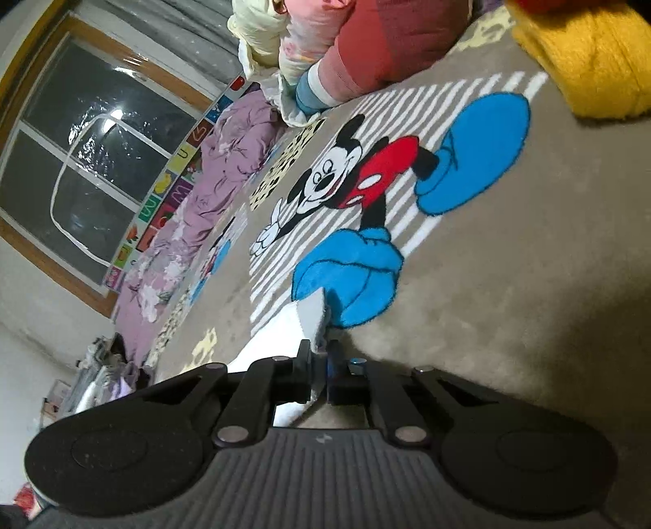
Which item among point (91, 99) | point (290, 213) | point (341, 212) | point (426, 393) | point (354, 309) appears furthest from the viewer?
point (91, 99)

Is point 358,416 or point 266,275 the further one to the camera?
point 266,275

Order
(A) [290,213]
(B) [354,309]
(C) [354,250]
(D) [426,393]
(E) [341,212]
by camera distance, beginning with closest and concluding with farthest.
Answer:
(D) [426,393] → (B) [354,309] → (C) [354,250] → (E) [341,212] → (A) [290,213]

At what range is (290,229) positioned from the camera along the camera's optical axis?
337mm

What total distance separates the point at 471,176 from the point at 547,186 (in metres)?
0.05

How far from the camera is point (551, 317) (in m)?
0.07

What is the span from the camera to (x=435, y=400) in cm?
6.9

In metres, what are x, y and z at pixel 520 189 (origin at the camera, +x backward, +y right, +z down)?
(-0.108, 0.087, -0.037)

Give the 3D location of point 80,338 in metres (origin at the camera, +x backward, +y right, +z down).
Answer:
(-1.673, -1.772, 0.465)

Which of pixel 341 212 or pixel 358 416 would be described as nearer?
pixel 358 416

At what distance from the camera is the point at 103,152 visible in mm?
1324

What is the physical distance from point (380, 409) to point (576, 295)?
70 millimetres

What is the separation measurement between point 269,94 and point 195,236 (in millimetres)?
699

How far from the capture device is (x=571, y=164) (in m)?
0.09

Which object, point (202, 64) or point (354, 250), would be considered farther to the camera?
point (202, 64)

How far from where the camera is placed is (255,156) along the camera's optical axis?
113.4 centimetres

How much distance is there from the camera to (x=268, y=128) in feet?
3.73

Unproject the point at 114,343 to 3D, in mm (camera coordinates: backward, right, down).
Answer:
(-1705, -1429, 470)

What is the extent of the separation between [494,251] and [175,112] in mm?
1826

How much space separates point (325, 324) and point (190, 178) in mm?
1628

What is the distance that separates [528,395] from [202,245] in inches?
52.74

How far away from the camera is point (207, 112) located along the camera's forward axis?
138.1 centimetres

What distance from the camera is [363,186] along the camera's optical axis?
0.25 meters
